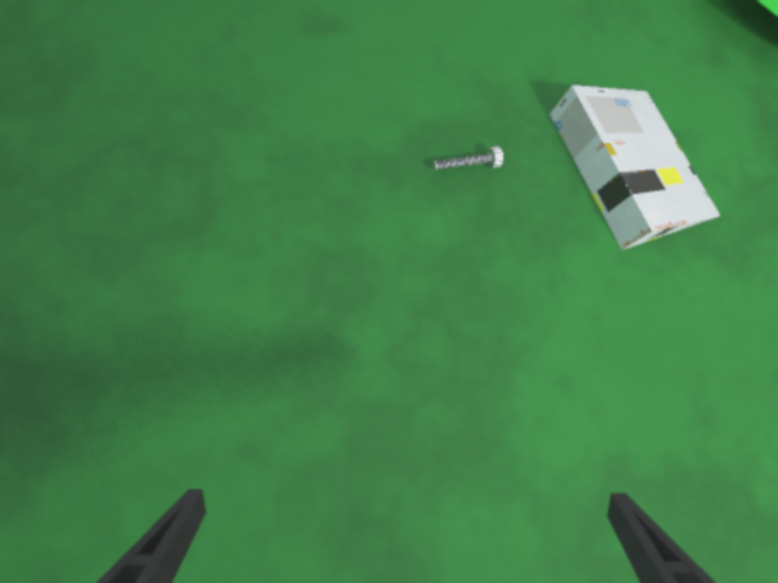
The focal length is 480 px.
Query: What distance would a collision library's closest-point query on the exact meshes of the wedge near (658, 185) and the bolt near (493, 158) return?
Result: 1.7 inches
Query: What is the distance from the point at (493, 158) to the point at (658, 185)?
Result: 3.2 inches
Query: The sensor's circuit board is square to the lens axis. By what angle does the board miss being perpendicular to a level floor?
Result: 69°
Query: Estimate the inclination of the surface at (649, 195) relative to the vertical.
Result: 72°
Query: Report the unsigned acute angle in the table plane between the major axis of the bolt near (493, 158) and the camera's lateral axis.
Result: 15°
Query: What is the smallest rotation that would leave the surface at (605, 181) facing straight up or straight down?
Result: 90°
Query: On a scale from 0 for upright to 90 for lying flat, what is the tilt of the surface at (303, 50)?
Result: 90°
